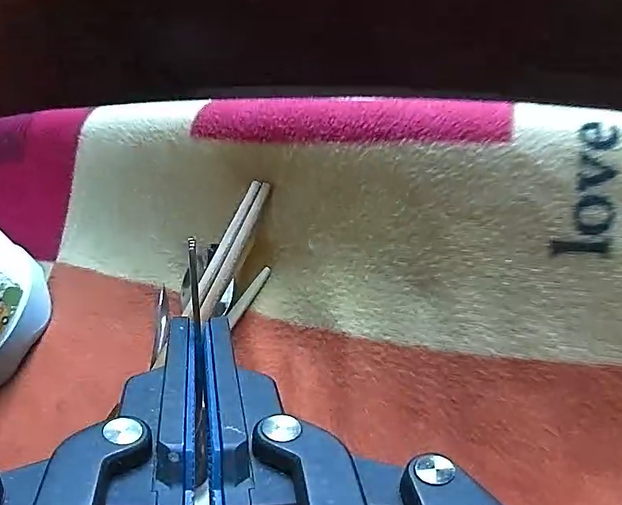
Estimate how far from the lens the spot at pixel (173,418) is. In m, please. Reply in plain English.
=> Seen from the camera, the spot at pixel (173,418) lies at a depth of 0.085 metres.
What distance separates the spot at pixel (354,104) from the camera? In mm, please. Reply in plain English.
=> Relative to the camera, the spot at pixel (354,104) sits at a depth of 219 millimetres.
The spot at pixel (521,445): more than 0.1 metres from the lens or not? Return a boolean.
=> True
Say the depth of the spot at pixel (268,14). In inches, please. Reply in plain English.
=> From the lens, the spot at pixel (268,14) is about 36.9 inches away.
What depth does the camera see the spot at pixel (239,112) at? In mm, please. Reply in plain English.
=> The z-distance from the camera to the spot at pixel (239,112) is 242 millimetres.
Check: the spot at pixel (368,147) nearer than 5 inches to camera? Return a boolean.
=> False
